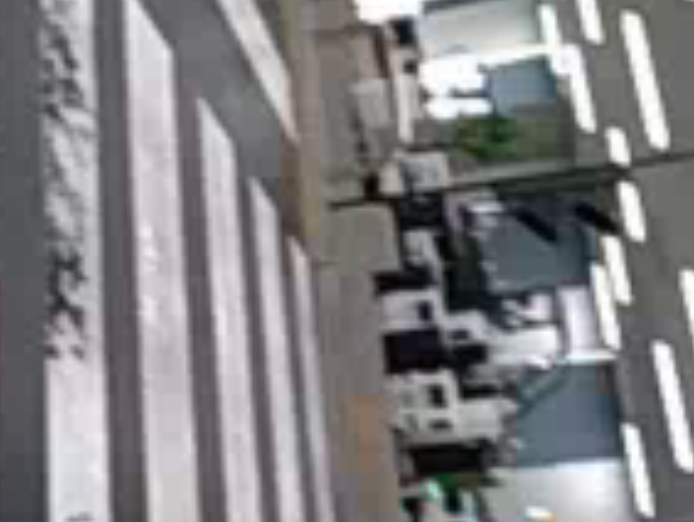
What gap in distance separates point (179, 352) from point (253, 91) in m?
2.577

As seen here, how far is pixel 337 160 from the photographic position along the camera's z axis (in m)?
7.855

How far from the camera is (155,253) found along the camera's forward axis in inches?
148.49

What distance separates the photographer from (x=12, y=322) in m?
2.542

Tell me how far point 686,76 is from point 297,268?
3.341m

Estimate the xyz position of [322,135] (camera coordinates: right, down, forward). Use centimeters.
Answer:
(-20.3, -86.2, 743.9)

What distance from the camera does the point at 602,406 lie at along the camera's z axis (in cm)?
1174.7

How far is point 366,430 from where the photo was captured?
24.568 ft

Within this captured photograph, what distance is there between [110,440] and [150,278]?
76.5cm

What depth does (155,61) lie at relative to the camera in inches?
164.33

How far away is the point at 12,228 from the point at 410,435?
24.913ft

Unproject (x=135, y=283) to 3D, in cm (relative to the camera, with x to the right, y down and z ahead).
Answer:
(-71.4, 7.4, 351.1)

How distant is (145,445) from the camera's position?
3.372 meters

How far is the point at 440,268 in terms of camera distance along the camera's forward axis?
10.344m

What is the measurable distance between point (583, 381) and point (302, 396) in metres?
6.269

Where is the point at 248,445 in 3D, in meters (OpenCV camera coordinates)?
(-0.450, 0.815, 4.712)

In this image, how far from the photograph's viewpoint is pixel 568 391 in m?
11.800
